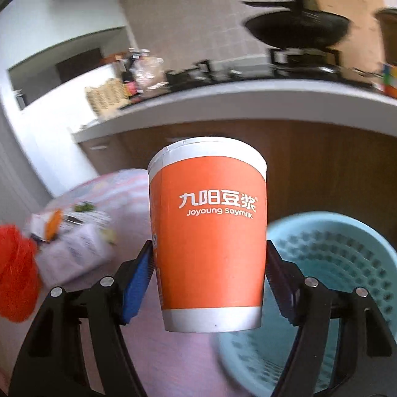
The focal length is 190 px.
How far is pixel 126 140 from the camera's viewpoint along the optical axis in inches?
20.81

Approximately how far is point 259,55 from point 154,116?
1.955ft

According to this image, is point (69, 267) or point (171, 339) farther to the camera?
point (69, 267)

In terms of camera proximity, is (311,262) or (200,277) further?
(311,262)

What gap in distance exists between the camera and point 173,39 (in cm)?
71.6

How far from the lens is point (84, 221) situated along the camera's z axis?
25.9 centimetres

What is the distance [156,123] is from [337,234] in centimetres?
42.3

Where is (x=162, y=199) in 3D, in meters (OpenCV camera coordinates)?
(-0.020, 0.001, 0.103)

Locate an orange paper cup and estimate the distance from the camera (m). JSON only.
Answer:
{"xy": [211, 235], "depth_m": 0.087}

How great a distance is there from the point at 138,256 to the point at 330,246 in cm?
29.6

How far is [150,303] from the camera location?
0.176 meters

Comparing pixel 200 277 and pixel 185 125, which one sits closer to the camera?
pixel 200 277

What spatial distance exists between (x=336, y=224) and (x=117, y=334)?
0.953 feet

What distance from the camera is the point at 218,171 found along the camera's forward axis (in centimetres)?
9.5

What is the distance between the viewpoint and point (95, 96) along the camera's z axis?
68.3 centimetres

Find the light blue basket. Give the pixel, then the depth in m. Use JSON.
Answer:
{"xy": [352, 275], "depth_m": 0.227}

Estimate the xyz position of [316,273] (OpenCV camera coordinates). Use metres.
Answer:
(0.232, 0.149, 0.298)

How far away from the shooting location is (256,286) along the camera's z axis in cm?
8.7

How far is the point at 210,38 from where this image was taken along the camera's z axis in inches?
25.29
